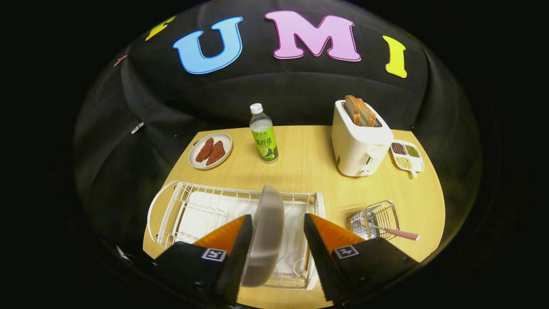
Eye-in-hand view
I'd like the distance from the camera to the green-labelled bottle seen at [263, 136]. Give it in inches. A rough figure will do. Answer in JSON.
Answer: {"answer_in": 14}
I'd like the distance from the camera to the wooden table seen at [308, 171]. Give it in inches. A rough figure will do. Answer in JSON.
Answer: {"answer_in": 16}
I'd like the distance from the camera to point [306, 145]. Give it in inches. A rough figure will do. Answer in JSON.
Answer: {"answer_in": 19}
